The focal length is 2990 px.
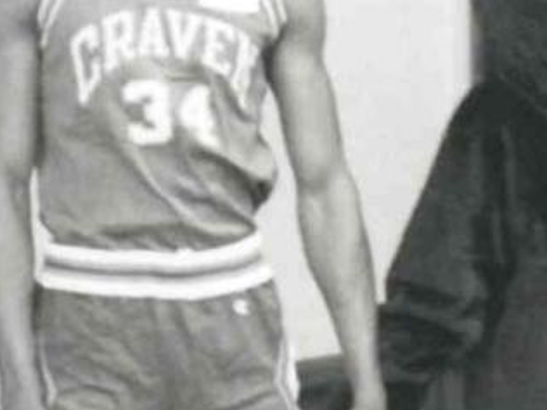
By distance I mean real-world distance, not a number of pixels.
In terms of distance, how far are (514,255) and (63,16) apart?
738 millimetres

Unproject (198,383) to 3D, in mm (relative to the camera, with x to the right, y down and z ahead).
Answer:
(-92, 220, 3697)

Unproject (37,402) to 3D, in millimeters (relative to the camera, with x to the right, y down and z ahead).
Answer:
(-286, 240, 3659)

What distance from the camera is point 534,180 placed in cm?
399

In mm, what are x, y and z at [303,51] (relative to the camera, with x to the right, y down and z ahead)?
(39, -196, 3820)

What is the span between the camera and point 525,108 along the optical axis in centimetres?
401

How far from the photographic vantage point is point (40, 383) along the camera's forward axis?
369 cm

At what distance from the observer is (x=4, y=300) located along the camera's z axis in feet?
12.1

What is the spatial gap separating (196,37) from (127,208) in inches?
8.9

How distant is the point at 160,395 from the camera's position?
3.69 metres

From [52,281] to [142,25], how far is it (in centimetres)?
34

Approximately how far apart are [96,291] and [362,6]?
1478 millimetres

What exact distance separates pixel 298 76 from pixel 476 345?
1.55 feet

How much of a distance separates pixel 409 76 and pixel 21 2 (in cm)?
158

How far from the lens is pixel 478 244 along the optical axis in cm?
399

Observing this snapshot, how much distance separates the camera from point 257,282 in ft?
12.4

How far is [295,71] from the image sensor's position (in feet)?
12.5

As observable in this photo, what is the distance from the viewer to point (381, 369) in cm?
399
